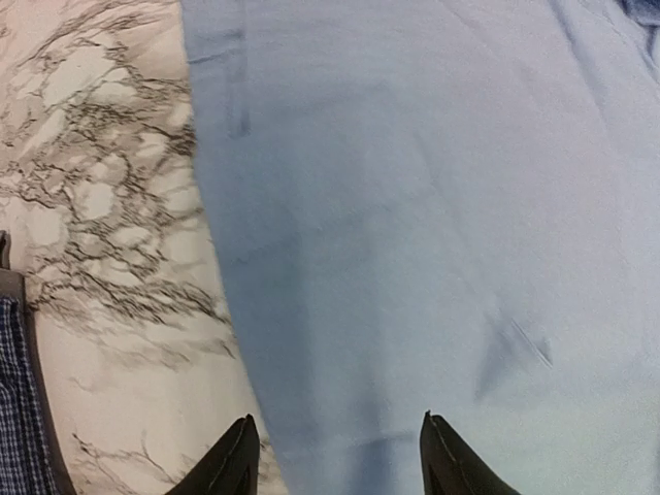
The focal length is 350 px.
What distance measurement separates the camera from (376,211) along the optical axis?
0.560 feet

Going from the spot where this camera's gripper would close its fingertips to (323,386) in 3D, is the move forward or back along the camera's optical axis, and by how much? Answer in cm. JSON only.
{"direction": "forward", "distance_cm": 7.3}

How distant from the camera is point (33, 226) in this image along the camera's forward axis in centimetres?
15.8

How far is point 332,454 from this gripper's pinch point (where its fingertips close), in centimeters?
9.0

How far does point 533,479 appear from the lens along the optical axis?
174mm

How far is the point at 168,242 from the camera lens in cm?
16.6

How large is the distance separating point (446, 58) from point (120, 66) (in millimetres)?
201

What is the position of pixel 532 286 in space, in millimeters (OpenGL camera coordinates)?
(111, -18, -176)

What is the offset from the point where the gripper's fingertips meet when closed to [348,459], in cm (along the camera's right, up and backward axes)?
(0.5, -5.7, -7.2)

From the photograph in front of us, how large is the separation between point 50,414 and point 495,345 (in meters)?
0.28

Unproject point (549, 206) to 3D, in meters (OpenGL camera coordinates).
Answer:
(0.126, 0.028, -0.179)

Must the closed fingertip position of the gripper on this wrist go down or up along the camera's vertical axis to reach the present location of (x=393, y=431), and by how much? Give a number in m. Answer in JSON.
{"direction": "down", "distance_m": 0.041}

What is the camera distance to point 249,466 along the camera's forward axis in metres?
0.08

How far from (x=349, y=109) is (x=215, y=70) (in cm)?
8.1

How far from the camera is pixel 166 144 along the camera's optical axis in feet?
0.55

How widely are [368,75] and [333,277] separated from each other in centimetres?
11.0

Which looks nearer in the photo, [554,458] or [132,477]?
[132,477]

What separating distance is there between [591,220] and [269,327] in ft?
0.67

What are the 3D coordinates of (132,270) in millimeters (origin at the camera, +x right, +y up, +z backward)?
(-108, -9, -163)

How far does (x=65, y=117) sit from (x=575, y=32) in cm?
36.8

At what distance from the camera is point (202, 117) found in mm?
170

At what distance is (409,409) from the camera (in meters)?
0.17

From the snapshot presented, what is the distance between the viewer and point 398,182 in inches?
6.76
